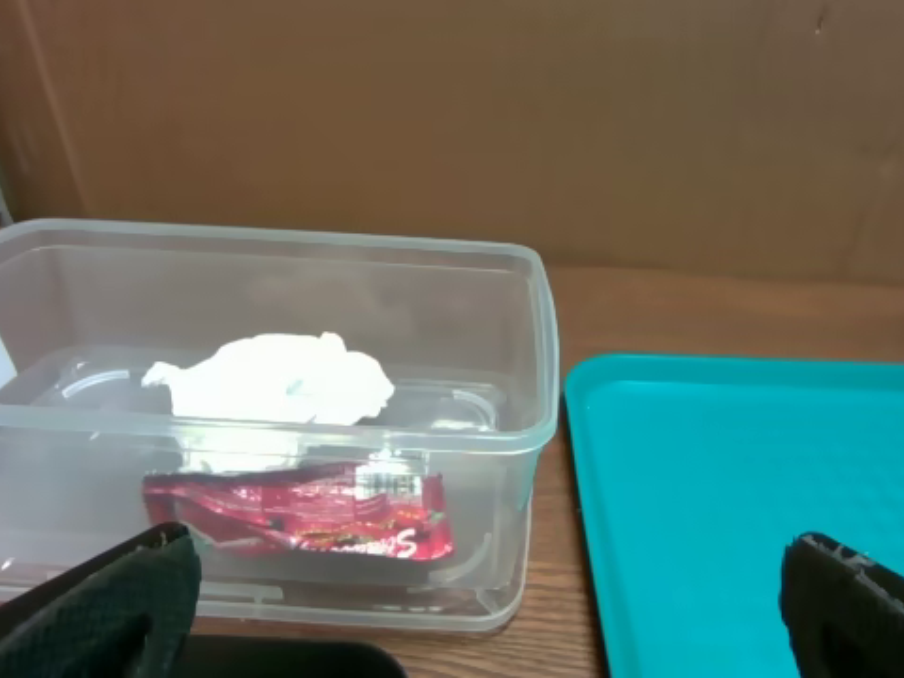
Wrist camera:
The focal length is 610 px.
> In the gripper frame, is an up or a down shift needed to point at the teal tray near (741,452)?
Down
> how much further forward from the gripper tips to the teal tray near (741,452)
23.5 centimetres
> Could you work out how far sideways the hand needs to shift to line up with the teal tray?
Right 15.1 centimetres
